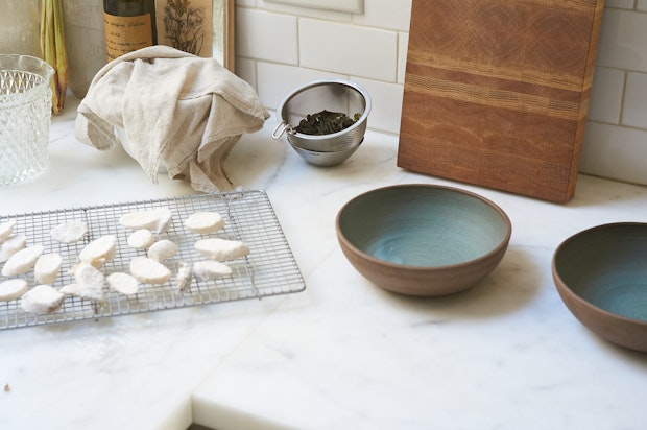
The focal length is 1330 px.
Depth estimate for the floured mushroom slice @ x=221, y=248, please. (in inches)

57.6 inches

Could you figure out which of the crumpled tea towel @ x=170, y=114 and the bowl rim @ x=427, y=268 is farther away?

The crumpled tea towel

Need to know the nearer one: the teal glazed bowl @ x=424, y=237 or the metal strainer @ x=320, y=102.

The teal glazed bowl

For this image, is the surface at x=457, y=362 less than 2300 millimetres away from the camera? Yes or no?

Yes

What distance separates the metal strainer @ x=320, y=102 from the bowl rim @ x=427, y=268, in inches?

17.4 inches

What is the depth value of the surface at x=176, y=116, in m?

1.614 metres

